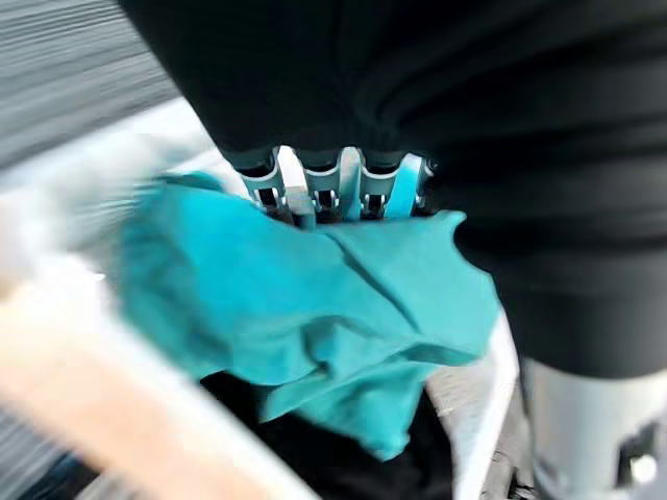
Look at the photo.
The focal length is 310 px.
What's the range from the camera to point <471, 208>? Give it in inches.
around 3.1 in

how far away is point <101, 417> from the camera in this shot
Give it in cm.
around 15.0 cm

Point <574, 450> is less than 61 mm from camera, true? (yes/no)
no

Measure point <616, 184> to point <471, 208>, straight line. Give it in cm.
around 2.7 cm

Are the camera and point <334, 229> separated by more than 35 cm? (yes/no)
no

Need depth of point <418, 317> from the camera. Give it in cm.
around 14.6 cm

